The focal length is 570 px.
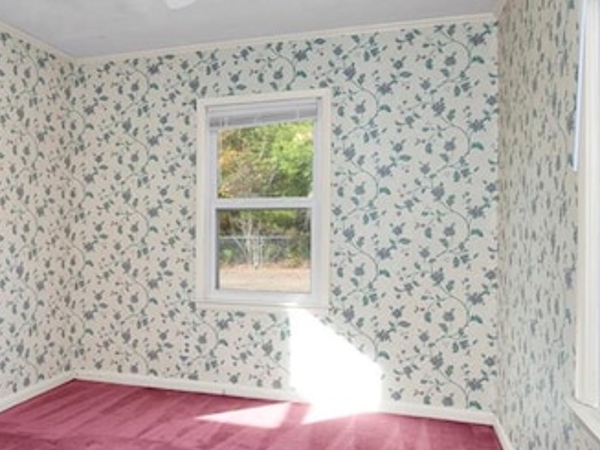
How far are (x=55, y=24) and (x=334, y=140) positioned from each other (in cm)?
197

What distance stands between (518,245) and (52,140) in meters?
3.12

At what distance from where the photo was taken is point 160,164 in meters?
4.10

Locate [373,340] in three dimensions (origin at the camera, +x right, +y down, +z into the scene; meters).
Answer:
(0.45, 0.75, 3.82)

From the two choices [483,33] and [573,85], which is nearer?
[573,85]

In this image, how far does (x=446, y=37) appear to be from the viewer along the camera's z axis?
3754 millimetres

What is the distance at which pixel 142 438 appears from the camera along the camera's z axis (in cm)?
312

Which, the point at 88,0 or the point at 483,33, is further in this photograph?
the point at 483,33

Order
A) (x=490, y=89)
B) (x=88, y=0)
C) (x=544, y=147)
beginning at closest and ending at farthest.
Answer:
(x=544, y=147) < (x=88, y=0) < (x=490, y=89)

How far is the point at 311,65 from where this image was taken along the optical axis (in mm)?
3907

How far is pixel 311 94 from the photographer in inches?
153

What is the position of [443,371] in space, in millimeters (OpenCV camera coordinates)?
(872, 925, 3756)

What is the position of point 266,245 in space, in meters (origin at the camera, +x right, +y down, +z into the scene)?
(-0.25, 0.14, 4.05)

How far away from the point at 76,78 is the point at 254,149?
1.54 metres

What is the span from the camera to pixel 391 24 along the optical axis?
377 centimetres

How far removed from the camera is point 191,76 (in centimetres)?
407

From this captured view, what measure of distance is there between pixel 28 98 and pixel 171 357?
2109 mm

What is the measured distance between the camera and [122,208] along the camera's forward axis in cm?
415

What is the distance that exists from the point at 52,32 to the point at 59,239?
1.49m

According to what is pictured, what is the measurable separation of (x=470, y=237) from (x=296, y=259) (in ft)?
3.66

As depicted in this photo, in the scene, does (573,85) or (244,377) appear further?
(244,377)

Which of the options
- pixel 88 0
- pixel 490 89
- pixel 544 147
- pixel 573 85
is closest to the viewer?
pixel 573 85

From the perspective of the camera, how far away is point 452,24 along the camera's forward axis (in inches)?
147
